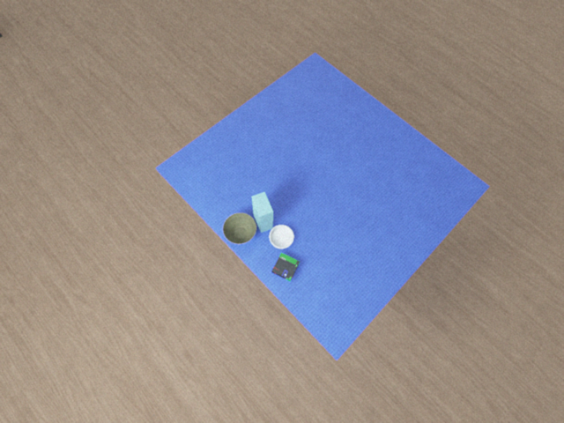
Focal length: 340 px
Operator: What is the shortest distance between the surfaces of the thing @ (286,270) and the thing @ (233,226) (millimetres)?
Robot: 109 mm
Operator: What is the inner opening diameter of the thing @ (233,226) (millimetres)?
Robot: 113 mm
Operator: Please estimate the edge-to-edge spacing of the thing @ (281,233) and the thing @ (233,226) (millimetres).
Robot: 54 mm
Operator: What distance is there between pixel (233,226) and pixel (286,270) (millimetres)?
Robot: 248 mm
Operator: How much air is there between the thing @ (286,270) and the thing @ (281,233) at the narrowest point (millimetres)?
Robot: 16 mm
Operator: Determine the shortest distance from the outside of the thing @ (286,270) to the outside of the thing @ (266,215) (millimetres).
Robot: 102 mm
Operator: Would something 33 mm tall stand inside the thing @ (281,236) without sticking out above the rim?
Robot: no
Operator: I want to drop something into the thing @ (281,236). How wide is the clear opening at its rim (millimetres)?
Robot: 79 mm
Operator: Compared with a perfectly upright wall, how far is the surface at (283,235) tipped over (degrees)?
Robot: 89 degrees
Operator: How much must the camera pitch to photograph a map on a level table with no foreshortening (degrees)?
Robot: 23 degrees
